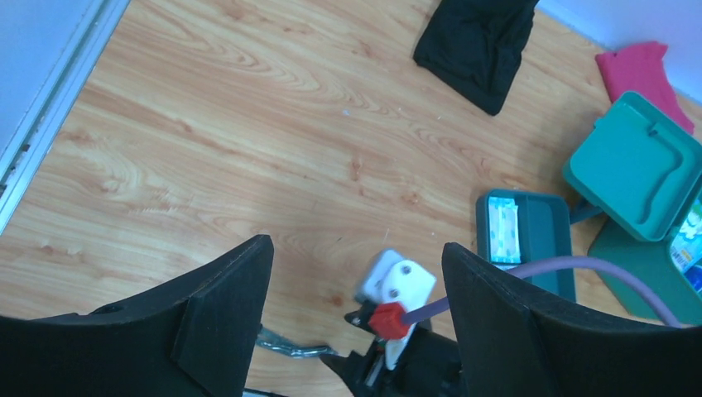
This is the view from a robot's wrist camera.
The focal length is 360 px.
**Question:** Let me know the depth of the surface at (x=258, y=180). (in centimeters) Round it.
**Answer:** Maybe 43 cm.

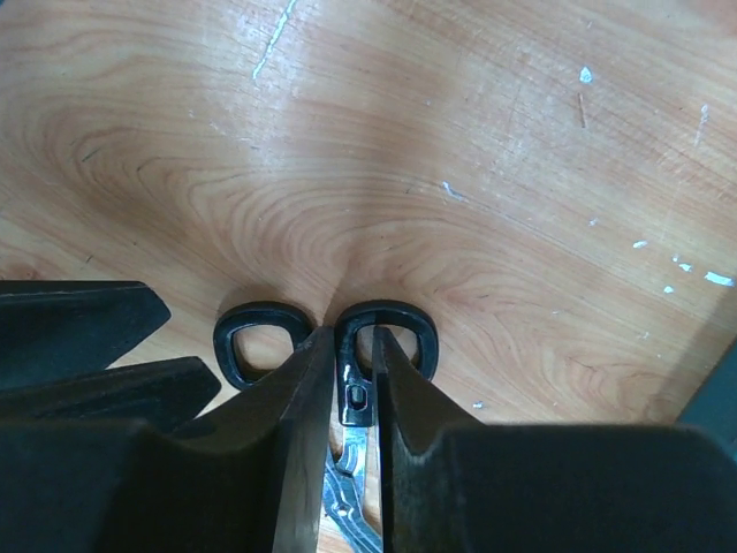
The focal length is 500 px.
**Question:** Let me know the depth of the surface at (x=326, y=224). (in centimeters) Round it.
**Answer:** Maybe 13 cm.

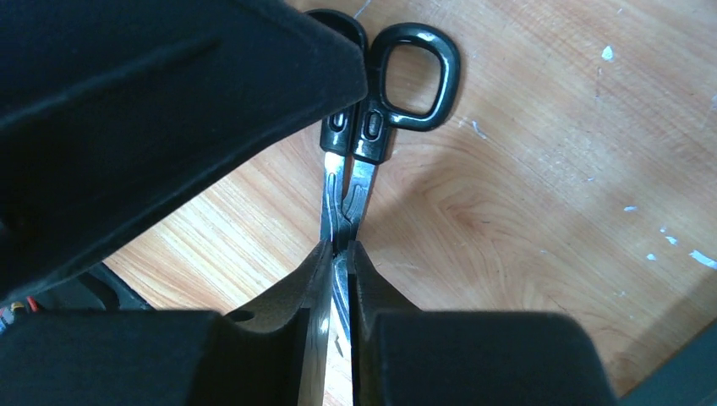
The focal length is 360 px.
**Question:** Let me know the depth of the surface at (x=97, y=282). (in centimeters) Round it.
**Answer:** Maybe 22 cm.

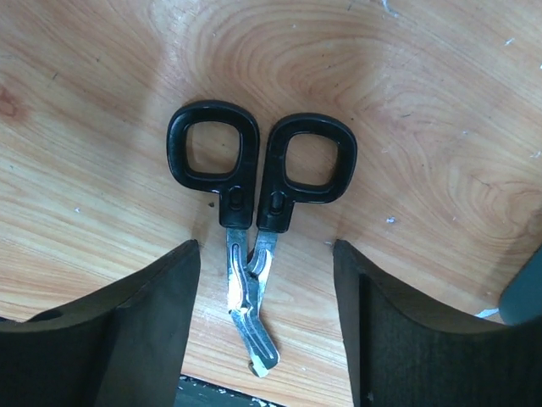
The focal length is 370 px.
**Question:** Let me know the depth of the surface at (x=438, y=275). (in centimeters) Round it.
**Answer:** Maybe 16 cm.

